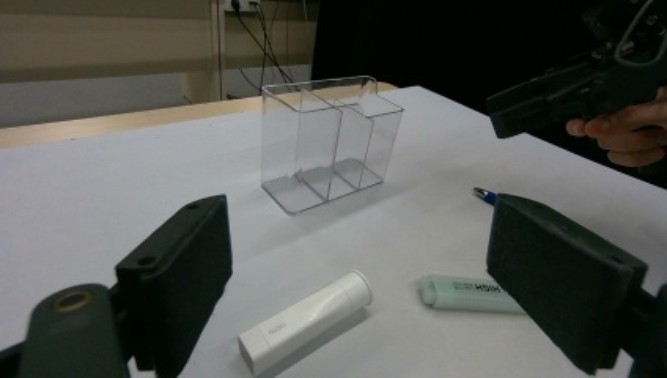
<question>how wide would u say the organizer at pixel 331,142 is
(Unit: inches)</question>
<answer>5.3</answer>
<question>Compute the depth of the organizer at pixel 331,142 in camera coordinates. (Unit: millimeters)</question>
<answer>294</answer>
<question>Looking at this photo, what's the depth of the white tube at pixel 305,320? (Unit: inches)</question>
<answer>8.1</answer>
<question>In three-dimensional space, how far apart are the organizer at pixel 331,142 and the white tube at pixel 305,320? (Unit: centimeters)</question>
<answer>14.9</answer>
